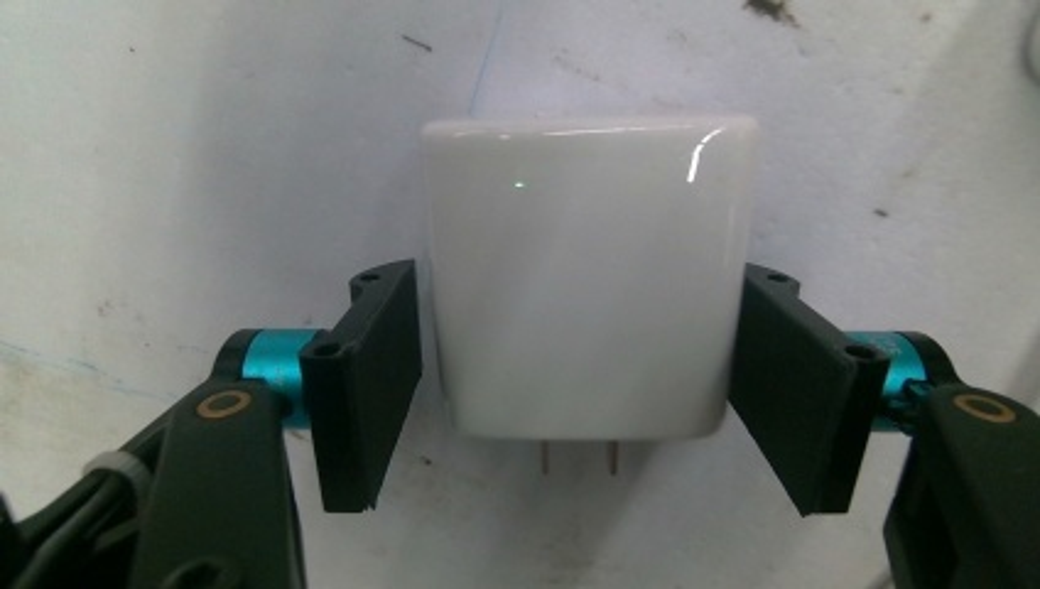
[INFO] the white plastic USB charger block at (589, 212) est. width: 4.0 centimetres
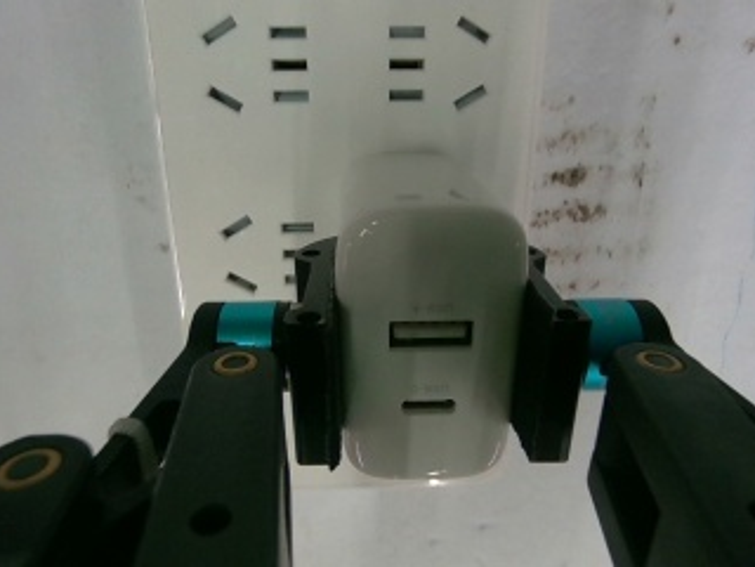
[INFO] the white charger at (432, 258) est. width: 3.1 centimetres
